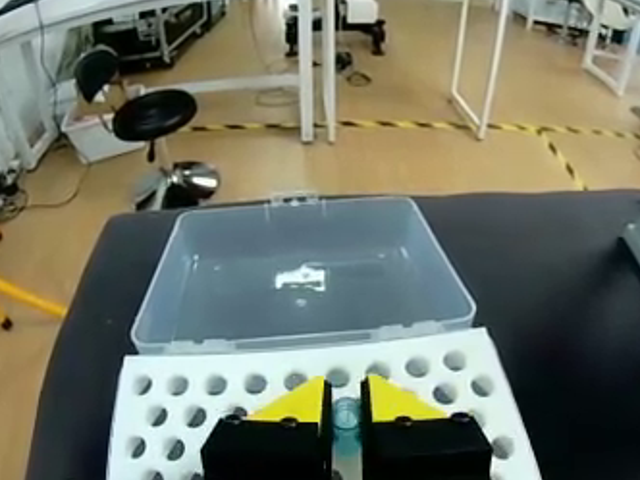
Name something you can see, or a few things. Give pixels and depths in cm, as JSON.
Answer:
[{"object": "tip box", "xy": [168, 459], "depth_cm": 10.3}]

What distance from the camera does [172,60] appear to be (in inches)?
103.39

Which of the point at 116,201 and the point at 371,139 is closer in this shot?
the point at 116,201

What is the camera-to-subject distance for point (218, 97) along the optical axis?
2179 mm

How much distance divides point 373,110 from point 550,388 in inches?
77.48

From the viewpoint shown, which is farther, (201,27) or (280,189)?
(201,27)

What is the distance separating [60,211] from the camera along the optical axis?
150.7cm

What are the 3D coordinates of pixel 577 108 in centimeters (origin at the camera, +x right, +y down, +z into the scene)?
(158.2, -80.5, 207.6)

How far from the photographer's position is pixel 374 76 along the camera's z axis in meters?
2.327

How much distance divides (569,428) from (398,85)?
7.574 feet

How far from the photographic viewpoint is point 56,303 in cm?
117.2

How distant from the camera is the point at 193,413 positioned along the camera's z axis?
0.116 m

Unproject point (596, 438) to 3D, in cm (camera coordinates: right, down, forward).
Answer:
(13.7, 10.2, 15.4)

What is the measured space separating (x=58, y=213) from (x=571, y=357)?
72.01 inches

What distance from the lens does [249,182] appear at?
158.9 centimetres

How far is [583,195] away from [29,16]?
1.909m

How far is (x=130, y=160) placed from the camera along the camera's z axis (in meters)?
1.745

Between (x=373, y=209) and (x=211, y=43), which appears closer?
(x=373, y=209)
